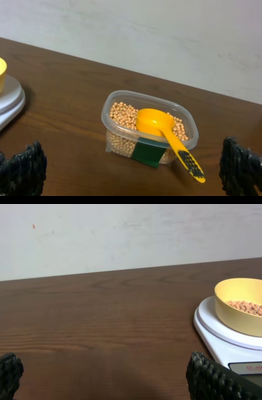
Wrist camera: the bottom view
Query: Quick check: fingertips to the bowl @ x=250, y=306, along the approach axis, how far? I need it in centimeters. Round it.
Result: It's 20 cm.
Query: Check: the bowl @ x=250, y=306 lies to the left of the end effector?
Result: No.
